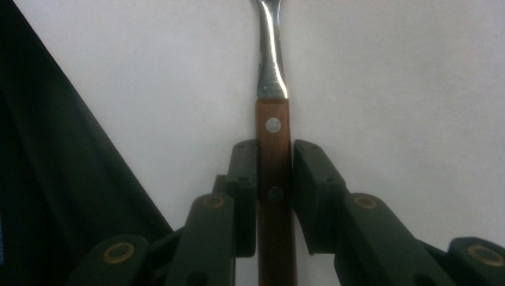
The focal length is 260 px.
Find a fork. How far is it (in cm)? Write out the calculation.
Location: (272, 148)
Edge pixels: (258, 143), (290, 142)
Span in the image = √((290 − 258)² + (143 − 142)²) = 32 px
Real span ≈ 1.1 cm
Distance = focal length × real span ÷ span in the image = 260 × 1.1 ÷ 32 = 8.9 cm
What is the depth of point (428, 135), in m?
0.109
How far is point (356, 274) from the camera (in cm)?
5.6
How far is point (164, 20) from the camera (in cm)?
11.1
